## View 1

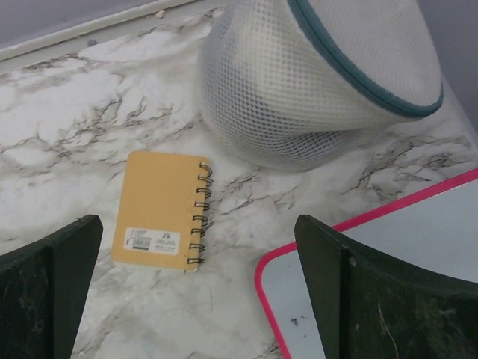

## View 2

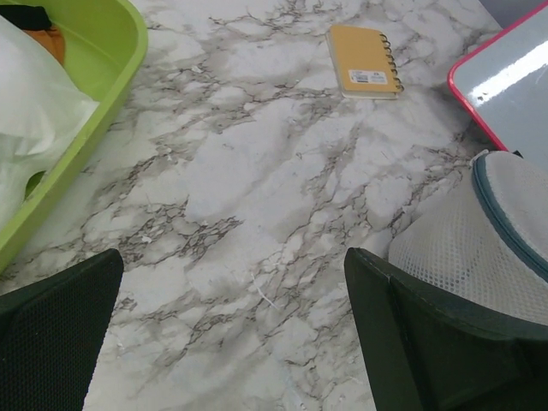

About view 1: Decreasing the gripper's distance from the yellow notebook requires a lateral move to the left.
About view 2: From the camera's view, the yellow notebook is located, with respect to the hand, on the right.
